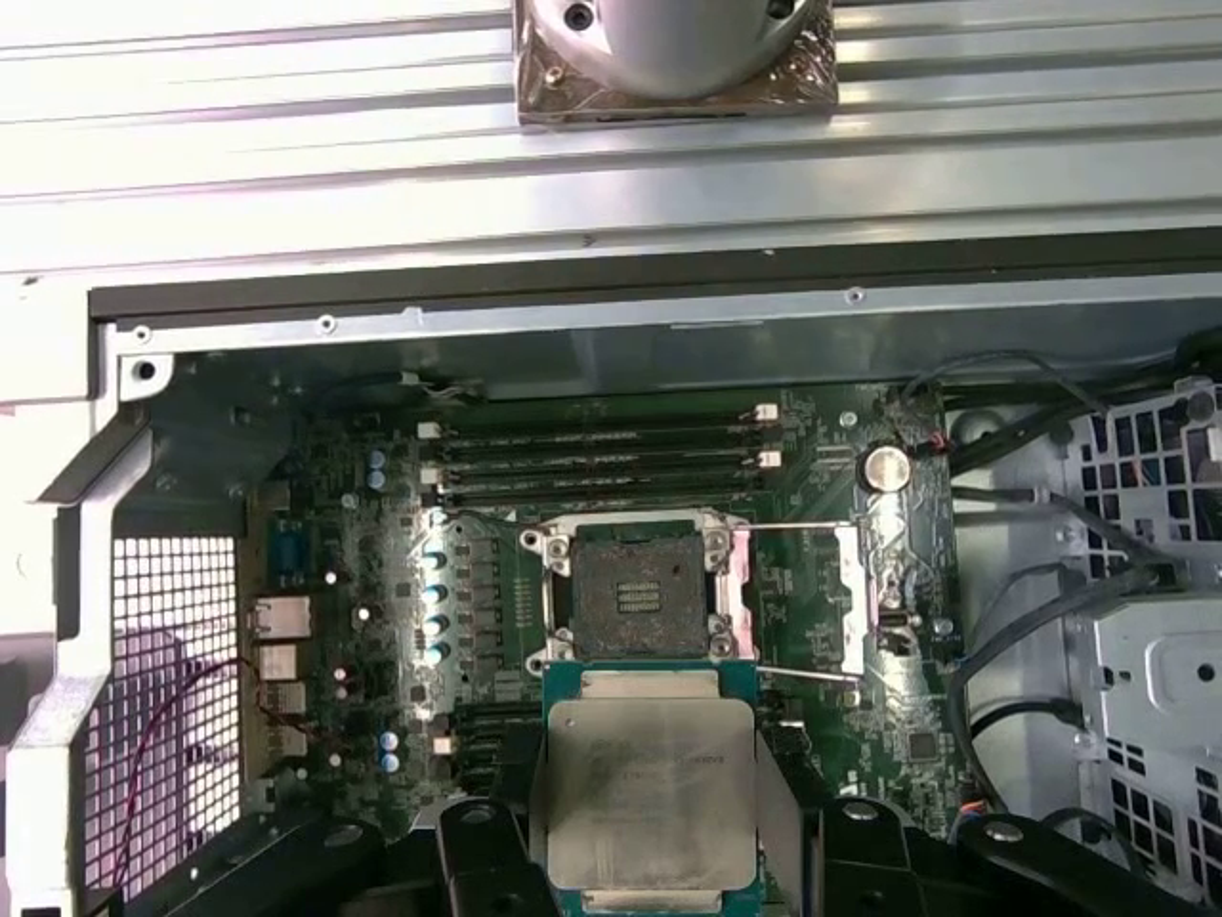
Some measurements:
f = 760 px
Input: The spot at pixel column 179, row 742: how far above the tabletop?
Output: Its height is 94 millimeters.
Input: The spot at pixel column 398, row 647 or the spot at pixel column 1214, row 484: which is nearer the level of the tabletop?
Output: The spot at pixel column 398, row 647 is lower.
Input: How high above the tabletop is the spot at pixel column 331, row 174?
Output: Its height is 0 millimeters.
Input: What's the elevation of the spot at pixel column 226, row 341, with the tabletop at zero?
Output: Its height is 166 millimeters.
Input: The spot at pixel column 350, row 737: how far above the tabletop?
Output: Its height is 18 millimeters.
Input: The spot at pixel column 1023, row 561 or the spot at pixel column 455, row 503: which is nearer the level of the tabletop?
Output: It's the spot at pixel column 1023, row 561.
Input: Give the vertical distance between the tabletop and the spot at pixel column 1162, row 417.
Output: It's 66 millimeters up.
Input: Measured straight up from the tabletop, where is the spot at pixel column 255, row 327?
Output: Its height is 167 millimeters.
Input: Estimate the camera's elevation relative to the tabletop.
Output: It's 358 millimeters up.
